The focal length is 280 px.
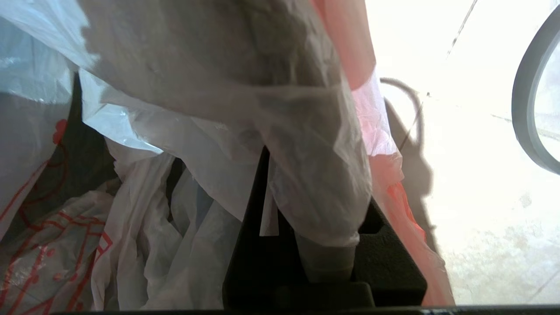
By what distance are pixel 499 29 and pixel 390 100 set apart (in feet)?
0.404

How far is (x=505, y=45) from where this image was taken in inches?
11.49

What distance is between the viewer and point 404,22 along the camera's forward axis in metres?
0.283

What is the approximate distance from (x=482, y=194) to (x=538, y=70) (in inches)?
6.91

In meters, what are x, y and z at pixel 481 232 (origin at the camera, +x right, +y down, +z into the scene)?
(0.285, 0.106, 0.395)

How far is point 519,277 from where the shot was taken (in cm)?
41.1

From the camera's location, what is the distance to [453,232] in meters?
0.396

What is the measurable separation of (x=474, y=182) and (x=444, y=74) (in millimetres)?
154

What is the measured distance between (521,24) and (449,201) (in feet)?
0.704

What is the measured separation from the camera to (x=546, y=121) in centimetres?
32.1

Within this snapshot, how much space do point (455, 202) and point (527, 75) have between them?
0.597 ft

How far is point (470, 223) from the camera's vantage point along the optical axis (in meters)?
0.389

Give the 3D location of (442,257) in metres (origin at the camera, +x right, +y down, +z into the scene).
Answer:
(0.236, 0.145, 0.407)

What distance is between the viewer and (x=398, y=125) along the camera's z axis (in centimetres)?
33.1

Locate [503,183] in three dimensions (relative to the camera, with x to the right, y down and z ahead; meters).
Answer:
(0.291, 0.034, 0.362)

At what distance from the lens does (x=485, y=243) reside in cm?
40.1

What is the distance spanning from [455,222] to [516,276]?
13.6 centimetres

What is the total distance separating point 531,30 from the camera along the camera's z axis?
284 mm
